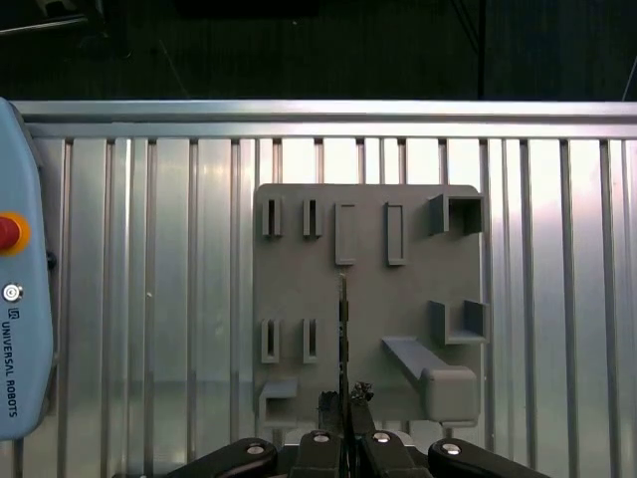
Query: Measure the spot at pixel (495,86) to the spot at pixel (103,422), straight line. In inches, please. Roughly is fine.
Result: Around 52in, point to point.
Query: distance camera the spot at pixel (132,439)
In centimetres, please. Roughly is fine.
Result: Depth: 36cm.
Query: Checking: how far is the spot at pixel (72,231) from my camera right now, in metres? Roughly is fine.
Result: About 0.37m.
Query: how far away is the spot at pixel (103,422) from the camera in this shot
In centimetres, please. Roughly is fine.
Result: Depth: 36cm.
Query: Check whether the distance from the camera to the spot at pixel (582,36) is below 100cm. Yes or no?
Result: no
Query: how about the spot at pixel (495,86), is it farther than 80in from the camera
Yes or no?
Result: no
